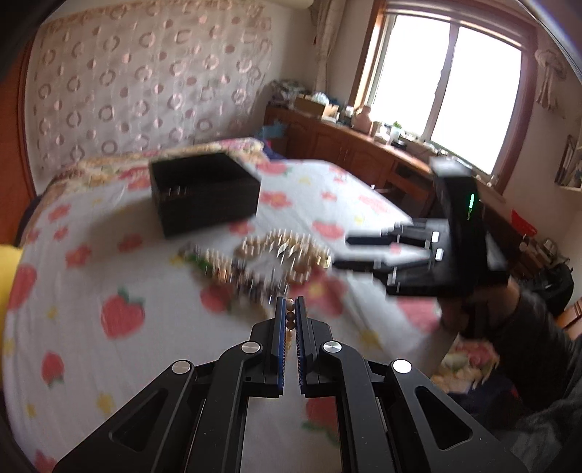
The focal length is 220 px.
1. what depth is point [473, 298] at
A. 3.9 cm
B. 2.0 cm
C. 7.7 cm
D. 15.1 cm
D
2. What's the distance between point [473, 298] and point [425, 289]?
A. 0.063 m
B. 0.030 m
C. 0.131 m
A
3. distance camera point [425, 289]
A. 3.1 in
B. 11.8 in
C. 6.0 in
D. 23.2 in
C
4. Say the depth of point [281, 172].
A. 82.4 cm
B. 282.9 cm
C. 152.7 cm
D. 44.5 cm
D
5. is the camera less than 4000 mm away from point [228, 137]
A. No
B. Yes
B
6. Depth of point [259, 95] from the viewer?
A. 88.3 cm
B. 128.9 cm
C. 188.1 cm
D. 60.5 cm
C
